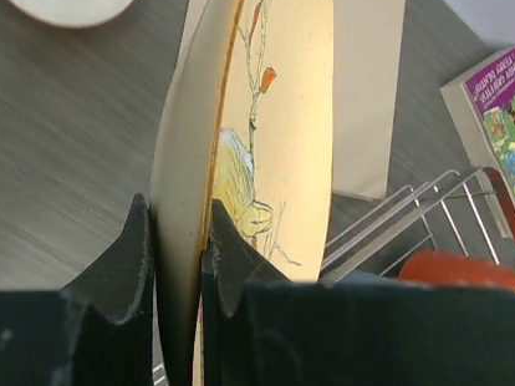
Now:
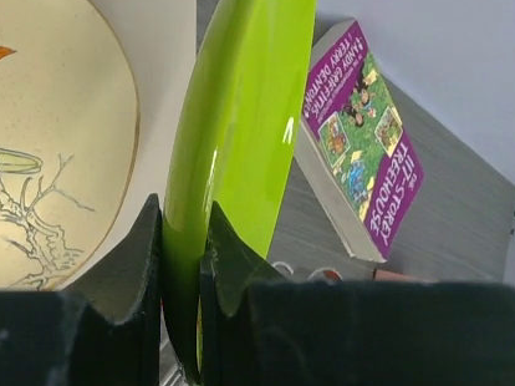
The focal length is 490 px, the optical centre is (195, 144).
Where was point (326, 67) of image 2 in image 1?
[492, 72]
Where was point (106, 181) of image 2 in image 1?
[337, 100]
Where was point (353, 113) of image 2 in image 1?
[513, 113]
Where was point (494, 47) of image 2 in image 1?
out of view
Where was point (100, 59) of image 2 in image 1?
[343, 25]
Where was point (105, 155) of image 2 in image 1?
[338, 84]
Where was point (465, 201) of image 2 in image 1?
out of view
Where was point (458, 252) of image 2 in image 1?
out of view
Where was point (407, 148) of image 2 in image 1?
out of view
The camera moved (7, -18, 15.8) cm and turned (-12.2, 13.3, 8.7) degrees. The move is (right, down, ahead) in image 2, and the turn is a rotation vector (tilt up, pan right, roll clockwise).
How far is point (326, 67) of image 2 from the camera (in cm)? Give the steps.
Match in image 1: (492, 72)
Lens distortion: small
Without the rotation = (492, 72) rotated by (12.2, -13.3, -8.7) degrees = (346, -61)
Parallax in y = -61 − 67 = -128 px
Pixels from centre = -61 − 144 = -205 px
Depth = (focal length × move down − pixels from centre × move ahead) / parallax = (490 × (-18) − (-205) × 15.8) / (-128) = (-8820 − (-3239)) / (-128) = -5581 / (-128) = 43.6 cm
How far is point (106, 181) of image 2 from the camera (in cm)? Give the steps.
Match in image 1: (337, 100)
Lens distortion: small
Without the rotation = (337, 100) rotated by (12.2, -13.3, -8.7) degrees = (207, -18)
Parallax in y = -18 − 181 = -199 px
Pixels from centre = -18 − 144 = -162 px
Depth = (focal length × move down − pixels from centre × move ahead) / parallax = (490 × (-18) − (-162) × 15.8) / (-199) = (-8820 − (-2559.6)) / (-199) = -6260.4 / (-199) = 31.5 cm
